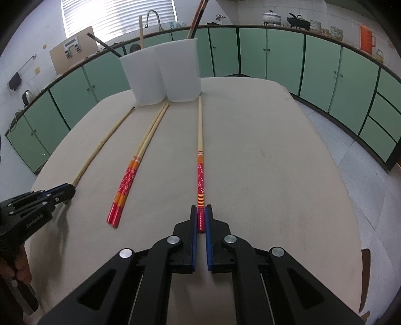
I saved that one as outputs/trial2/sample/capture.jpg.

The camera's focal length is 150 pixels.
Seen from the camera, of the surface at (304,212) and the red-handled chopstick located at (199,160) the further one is the red-handled chopstick located at (199,160).
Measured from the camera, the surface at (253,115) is 21.4 cm away.
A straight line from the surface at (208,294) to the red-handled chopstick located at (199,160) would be 12.7 cm long.
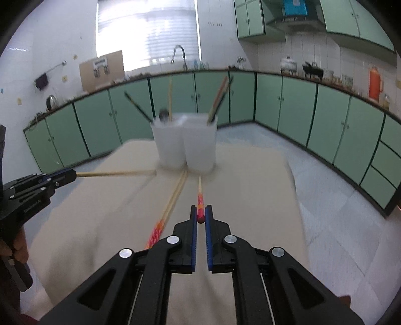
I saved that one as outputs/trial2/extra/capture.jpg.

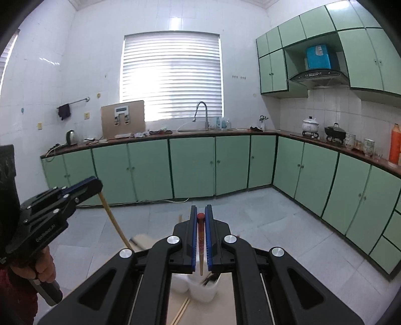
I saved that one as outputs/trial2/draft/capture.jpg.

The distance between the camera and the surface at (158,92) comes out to 184.9 cm.
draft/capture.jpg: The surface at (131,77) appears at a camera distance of 168.1 cm.
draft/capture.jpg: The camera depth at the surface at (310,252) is 87.8 cm.
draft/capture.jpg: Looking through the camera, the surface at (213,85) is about 198.6 cm away.
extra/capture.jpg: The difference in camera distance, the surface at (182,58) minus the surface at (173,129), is 143.7 cm.
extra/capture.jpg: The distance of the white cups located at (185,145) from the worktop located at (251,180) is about 17.0 cm.
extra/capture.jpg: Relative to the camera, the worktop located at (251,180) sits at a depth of 34.1 cm.
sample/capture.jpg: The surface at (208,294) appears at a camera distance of 8.3 cm.
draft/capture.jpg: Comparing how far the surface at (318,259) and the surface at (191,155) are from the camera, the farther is the surface at (191,155).
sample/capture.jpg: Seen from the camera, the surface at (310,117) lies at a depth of 105.5 cm.
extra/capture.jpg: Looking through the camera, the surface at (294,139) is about 150.2 cm away.
